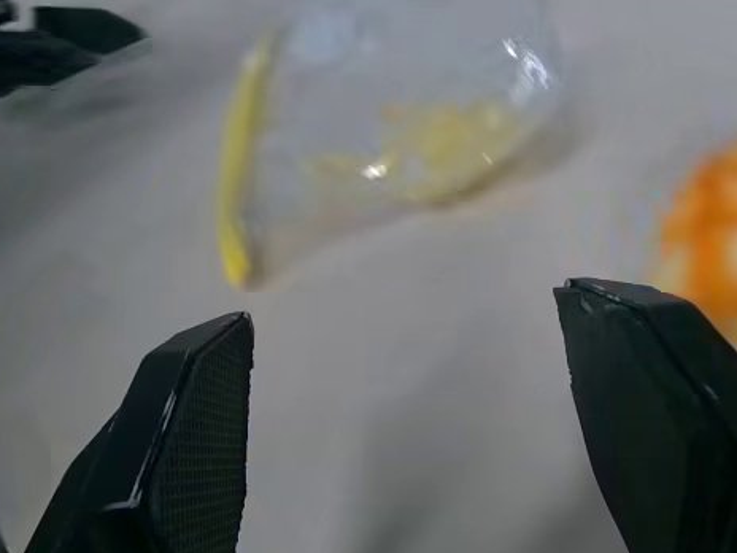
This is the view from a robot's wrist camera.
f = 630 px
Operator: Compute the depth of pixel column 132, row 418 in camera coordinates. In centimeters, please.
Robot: Somewhere near 6.8cm.
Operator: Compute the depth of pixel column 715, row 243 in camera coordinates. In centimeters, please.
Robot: Somewhere near 16.0cm.
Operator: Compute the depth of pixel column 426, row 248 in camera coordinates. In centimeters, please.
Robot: Somewhere near 21.5cm.
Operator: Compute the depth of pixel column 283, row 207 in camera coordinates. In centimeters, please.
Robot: Somewhere near 24.8cm.
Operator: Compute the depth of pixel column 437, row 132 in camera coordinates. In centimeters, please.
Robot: Somewhere near 25.3cm.
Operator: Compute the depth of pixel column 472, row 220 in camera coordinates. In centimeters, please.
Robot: Somewhere near 21.8cm.
